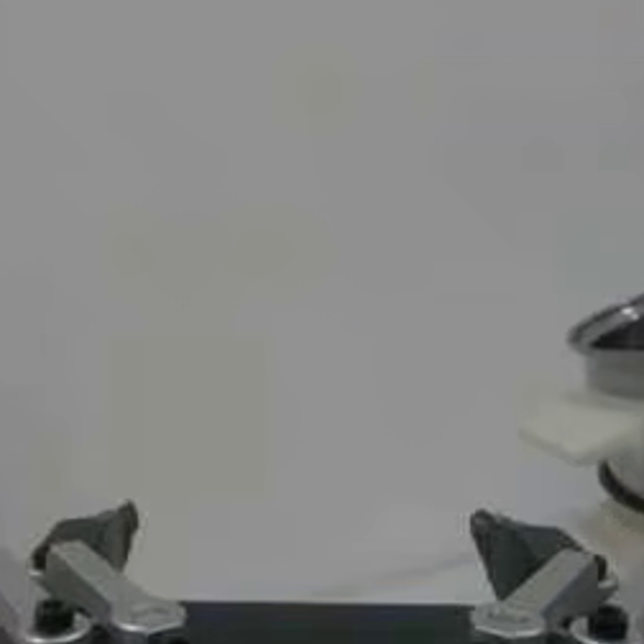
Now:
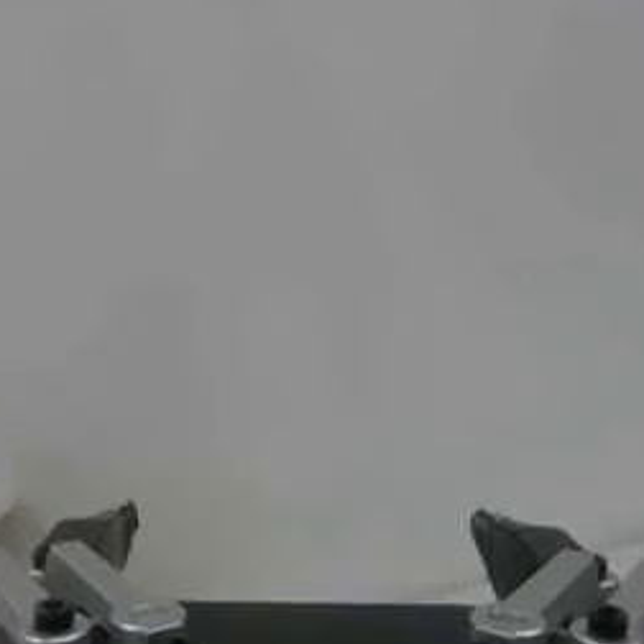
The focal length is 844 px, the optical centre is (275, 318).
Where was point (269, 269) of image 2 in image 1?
[148, 273]
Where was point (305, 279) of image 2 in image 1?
[182, 285]
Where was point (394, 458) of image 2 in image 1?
[260, 468]
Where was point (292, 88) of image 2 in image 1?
[182, 97]
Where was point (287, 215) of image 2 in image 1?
[169, 221]
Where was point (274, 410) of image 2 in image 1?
[144, 414]
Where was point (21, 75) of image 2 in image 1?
out of view
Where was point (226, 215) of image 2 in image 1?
[108, 216]
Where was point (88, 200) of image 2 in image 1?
out of view
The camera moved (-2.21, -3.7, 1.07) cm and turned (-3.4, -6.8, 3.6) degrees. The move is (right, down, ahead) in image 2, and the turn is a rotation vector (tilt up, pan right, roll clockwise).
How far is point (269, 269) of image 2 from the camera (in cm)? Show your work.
Same point in image 1: (148, 273)
Lens distortion: small
Without the rotation = (148, 273) rotated by (3.4, 6.8, -3.6) degrees = (245, 228)
Parallax in y = 228 - 269 = -41 px
Pixels from centre = 228 - 318 = -90 px
Depth = (focal length * move down - pixels from centre * move ahead) / parallax = (844 * (-3.7) - (-90) * 1.07) / (-41) = (-3122.8 - (-96.3)) / (-41) = -3026.5 / (-41) = 73.8 cm
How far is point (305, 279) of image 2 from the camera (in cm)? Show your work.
Same point in image 1: (182, 285)
Lens distortion: small
Without the rotation = (182, 285) rotated by (3.4, 6.8, -3.6) degrees = (279, 238)
Parallax in y = 238 - 279 = -41 px
Pixels from centre = 238 - 318 = -80 px
Depth = (focal length * move down - pixels from centre * move ahead) / parallax = (844 * (-3.7) - (-80) * 1.07) / (-41) = (-3122.8 - (-85.6)) / (-41) = -3037.2 / (-41) = 74.1 cm
